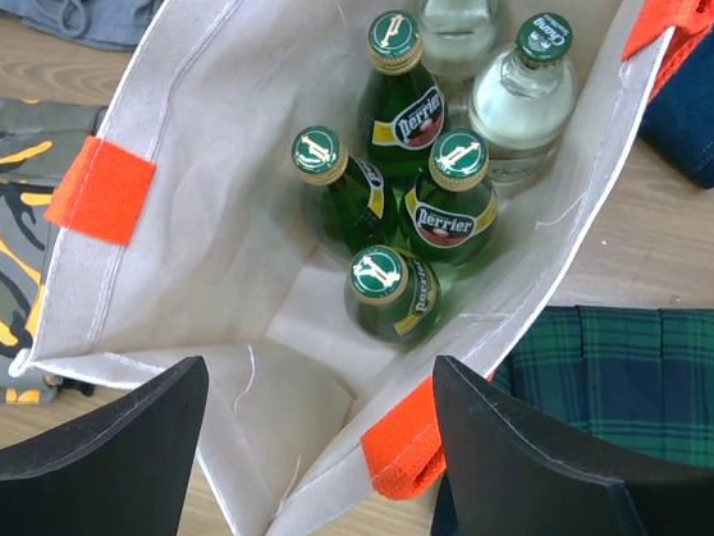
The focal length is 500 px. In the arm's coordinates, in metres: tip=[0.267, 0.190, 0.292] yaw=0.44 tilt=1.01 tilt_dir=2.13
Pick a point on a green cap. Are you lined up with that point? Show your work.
Green cap: at (545, 37)
Going straight down, the gripper lands at: (389, 367)
Offset right in the picture ≈ 0.095 m
Offset up in the picture ≈ 0.165 m
Picture right, in the arm's axes = (cos(yaw), sin(yaw)) = (cos(0.44), sin(0.44)) = (0.905, 0.426)
Picture up, in the arm's axes = (-sin(yaw), cos(yaw)) = (-0.426, 0.905)
Move = offset right · picture right + offset up · picture up = 0.095 · (0.905, 0.426) + 0.165 · (-0.426, 0.905) = (0.016, 0.190) m
Goal = tip + move = (0.267, 0.190) + (0.016, 0.190) = (0.283, 0.380) m
Length of the move = √(0.016² + 0.190²) = 0.191 m
Lined up (within 0.02 m)? 0.191 ≥ 0.02, so no
